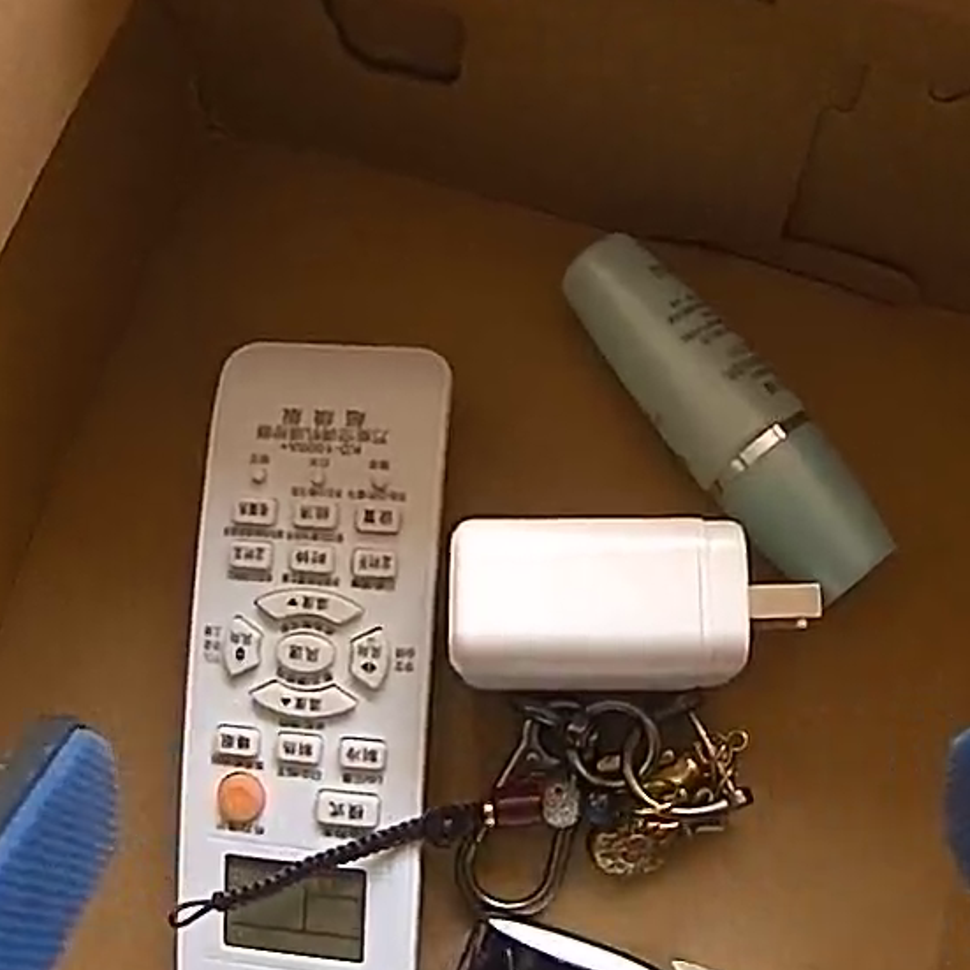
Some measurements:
1. If the photo were rotated 90 degrees clockwise, which would be further left: the white charger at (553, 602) or the pale green tube?
a. the pale green tube b. the white charger
b
2. If you removed whichever of the white remote or the pale green tube is further right in the image, which would remain?
a. the pale green tube b. the white remote
b
3. Suppose the pale green tube leans over sideways onto the white remote. Which side of the pale green tube should be propped, right or left, camera's view?
a. right b. left
b
4. If the screen darkens row by row starting at the top, which of the pale green tube or the white charger goes dark first?
a. the white charger b. the pale green tube
b
